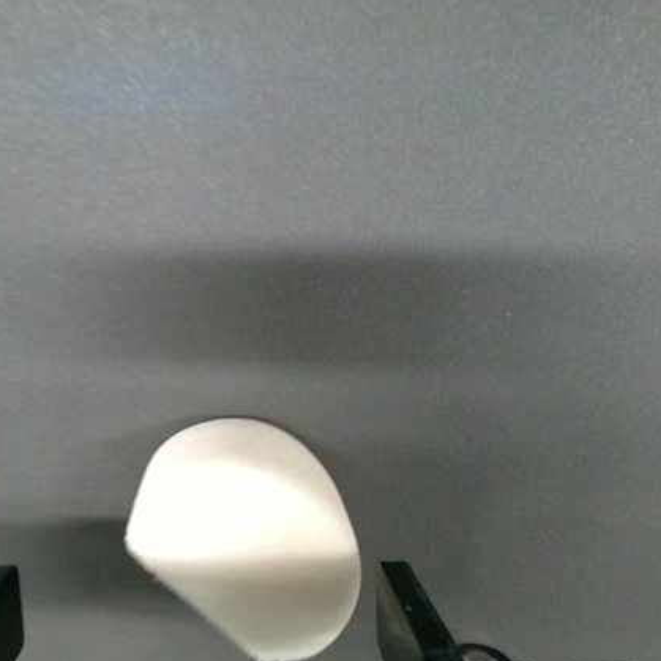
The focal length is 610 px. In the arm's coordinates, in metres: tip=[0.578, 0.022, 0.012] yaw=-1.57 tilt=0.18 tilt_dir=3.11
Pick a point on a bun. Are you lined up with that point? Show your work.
Bun: at (245, 537)
Spot straight below the gripper: (201, 603)
Error right in the image ≈ 0.012 m
Error up in the image ≈ 0.023 m
Image right, in the arm's axes = (cos(yaw), sin(yaw)) = (cos(-1.57), sin(-1.57)) = (0.001, -1.000)
Image up, in the arm's axes = (-sin(yaw), cos(yaw)) = (1.000, 0.001)
Move = error right × image right + error up × image up = 0.012 × (0.001, -1.000) + 0.023 × (1.000, 0.001) = (0.023, -0.012) m
Goal = tip + move = (0.578, 0.022) + (0.023, -0.012) = (0.601, 0.010) m
Distance to move = √(0.023² + (-0.012)²) = 0.026 m
Lined up (within 0.02 m)? 0.026 ≥ 0.02, so no
